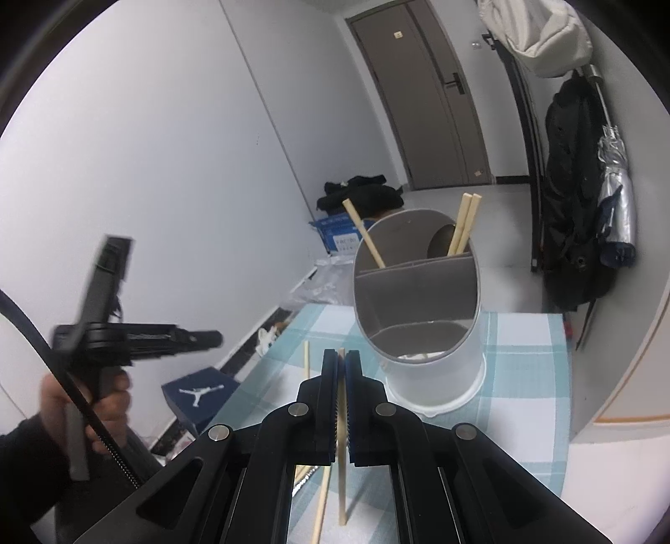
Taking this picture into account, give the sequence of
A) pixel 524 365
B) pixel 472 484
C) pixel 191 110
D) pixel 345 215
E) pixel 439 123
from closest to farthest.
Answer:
pixel 472 484 → pixel 524 365 → pixel 191 110 → pixel 345 215 → pixel 439 123

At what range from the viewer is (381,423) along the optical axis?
0.070m

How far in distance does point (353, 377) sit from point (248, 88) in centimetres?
149.0

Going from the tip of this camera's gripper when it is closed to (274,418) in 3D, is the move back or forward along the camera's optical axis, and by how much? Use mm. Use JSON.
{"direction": "back", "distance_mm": 58}

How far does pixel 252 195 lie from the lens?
43.43 inches

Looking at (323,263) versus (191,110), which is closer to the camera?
(191,110)

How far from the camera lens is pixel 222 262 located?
101.1cm

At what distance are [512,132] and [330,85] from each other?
1.567 meters

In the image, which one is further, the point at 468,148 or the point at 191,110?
the point at 468,148

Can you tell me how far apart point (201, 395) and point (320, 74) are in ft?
6.866

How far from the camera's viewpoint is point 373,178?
1.512 m

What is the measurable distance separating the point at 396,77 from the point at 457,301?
8.364 feet

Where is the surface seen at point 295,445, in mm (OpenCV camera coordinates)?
(-14, 46, 65)

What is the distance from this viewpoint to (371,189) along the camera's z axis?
1.308 metres

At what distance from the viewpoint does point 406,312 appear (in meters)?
0.243

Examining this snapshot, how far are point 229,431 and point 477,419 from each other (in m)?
0.244

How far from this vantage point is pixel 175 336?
183 mm

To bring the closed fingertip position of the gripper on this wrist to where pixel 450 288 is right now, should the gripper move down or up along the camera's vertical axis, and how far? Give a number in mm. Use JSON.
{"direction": "up", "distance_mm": 39}

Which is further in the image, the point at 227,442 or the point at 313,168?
the point at 313,168

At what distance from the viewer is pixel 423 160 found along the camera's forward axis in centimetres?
221.7

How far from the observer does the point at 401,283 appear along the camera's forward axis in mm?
226

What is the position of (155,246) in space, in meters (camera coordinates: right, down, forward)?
(-0.694, -0.164, 0.768)

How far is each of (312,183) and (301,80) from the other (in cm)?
76.9

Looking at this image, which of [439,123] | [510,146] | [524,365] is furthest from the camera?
[439,123]

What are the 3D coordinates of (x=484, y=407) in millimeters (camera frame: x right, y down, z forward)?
(147, 121, 220)

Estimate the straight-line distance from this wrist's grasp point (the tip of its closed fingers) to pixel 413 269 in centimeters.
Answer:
11.8

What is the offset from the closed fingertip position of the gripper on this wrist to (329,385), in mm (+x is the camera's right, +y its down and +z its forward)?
(-6, -2, -39)
